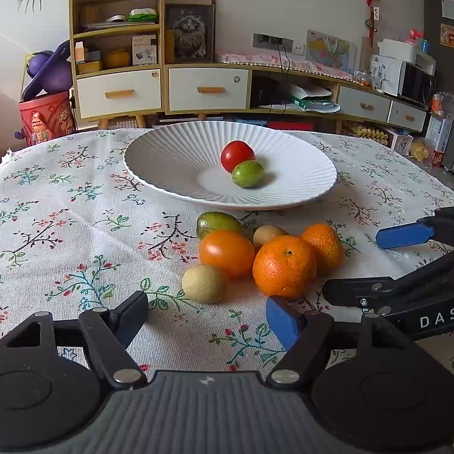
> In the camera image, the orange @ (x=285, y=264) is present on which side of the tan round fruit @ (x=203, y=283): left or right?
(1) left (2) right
(2)
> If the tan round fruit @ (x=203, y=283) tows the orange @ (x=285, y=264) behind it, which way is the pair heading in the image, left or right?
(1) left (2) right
(1)
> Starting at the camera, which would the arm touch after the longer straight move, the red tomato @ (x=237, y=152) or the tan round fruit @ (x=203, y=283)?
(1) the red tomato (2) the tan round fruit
(1)
